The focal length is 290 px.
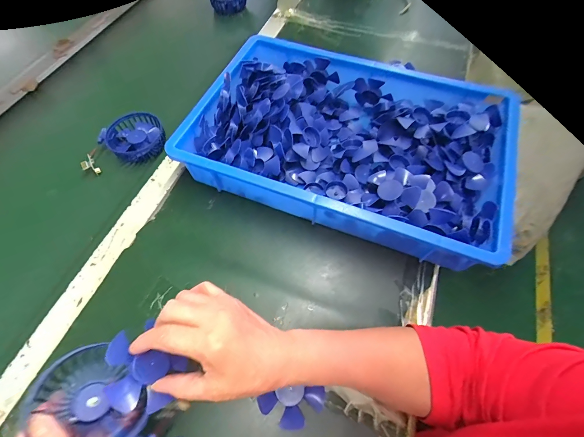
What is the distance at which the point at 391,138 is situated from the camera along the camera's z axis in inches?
17.73

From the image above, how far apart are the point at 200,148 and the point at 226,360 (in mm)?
305

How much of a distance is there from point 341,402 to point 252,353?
0.15m

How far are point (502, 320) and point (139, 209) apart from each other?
4.583 feet

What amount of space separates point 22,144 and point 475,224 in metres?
0.71

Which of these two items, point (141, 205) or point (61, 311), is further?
point (141, 205)

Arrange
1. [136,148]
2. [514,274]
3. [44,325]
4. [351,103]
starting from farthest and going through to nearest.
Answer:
1. [514,274]
2. [351,103]
3. [136,148]
4. [44,325]

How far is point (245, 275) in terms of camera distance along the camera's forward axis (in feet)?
1.28

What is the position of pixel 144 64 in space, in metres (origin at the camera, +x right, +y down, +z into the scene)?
(-0.293, -0.307, 0.586)

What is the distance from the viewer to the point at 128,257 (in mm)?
395

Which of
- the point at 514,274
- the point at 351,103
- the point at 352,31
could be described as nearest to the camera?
the point at 351,103

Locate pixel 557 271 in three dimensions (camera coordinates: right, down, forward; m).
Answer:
(0.868, 0.174, 0.966)

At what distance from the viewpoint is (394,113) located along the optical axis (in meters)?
0.46

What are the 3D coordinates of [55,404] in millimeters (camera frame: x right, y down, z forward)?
(-203, 160, 254)

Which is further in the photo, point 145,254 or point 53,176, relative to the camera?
point 53,176

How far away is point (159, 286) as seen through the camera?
14.76 inches

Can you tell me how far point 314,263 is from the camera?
1.333ft

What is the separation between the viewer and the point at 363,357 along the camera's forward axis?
0.28 meters

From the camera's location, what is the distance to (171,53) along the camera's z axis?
1.987 feet

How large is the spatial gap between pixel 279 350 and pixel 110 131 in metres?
0.44

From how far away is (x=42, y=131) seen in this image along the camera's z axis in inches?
20.30

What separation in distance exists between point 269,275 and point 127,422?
8.19 inches
